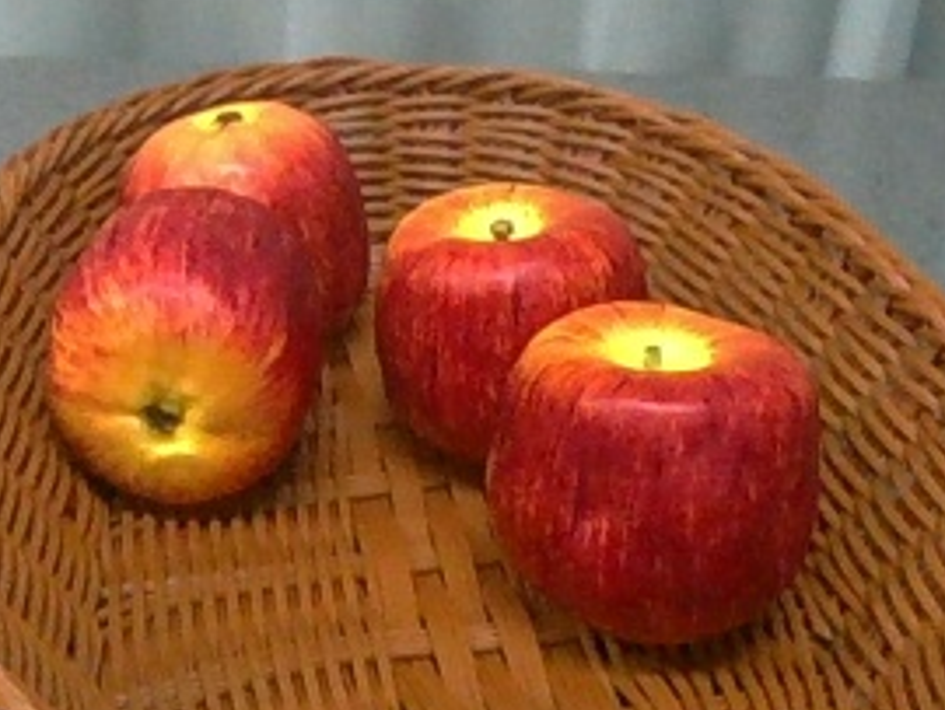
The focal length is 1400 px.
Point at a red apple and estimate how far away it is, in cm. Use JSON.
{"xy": [656, 466], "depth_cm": 27.2}
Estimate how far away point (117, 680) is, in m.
0.29
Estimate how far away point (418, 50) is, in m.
0.70
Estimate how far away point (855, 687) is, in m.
0.29
